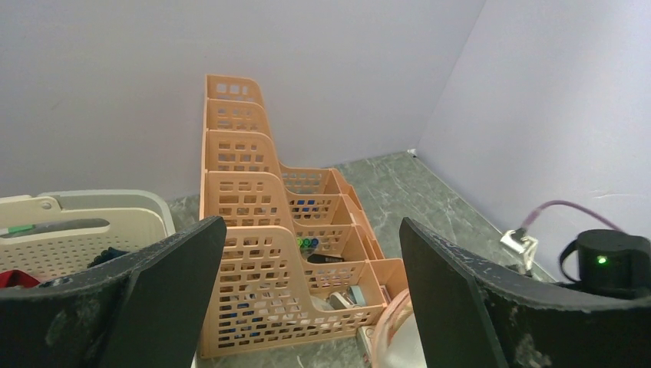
Give the depth of the peach stepped desk organiser @ (253,253) relative to the camera. In millimeters, please.
341
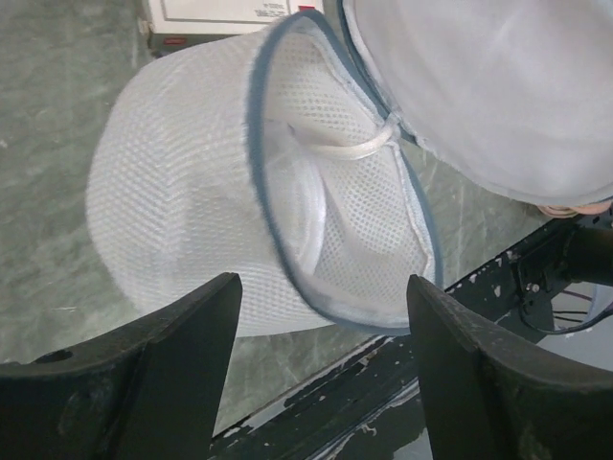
Give the depth of the spot at (62,235) relative to the camera. In millimeters, please.
251
